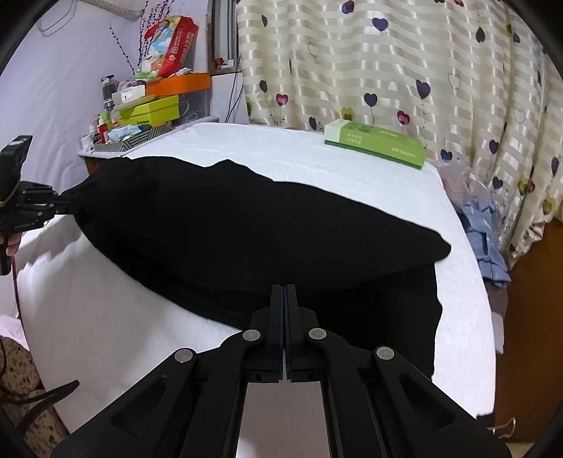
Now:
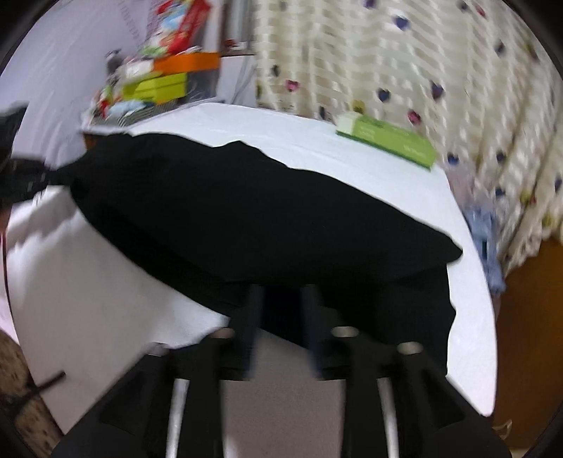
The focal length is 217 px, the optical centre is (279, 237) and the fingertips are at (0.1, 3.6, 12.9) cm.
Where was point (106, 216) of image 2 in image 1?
[108, 238]
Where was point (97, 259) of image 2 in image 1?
[100, 276]
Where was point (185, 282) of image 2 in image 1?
[179, 294]
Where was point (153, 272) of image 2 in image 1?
[150, 286]
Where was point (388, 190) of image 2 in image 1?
[376, 194]
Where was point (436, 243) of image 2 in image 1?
[423, 241]
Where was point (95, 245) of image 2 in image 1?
[98, 264]
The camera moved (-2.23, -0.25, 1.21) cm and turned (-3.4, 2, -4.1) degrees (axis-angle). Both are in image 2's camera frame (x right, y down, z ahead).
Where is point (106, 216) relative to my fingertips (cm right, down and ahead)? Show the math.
In image 1: (108, 238)
Lens distortion: too large to triangulate
Estimated depth ~ 17.5 cm
Right of the camera ~ -18.5 cm
Down from the camera ~ -2.2 cm
Offset = (right, down, depth) - fingertips = (-18.5, -2.2, 17.5) - (0.1, 3.6, 12.9) = (-18.6, -5.8, 4.6) cm
Between the fingers? no
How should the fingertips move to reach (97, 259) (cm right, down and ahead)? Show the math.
In image 1: (100, 276)
Lens distortion: too large to triangulate
Estimated depth ~ 14.6 cm
Right of the camera ~ -16.7 cm
Down from the camera ~ 2.0 cm
Offset = (right, down, depth) - fingertips = (-16.7, 2.0, 14.6) - (0.1, 3.6, 12.9) = (-16.8, -1.6, 1.7) cm
Between the fingers? no
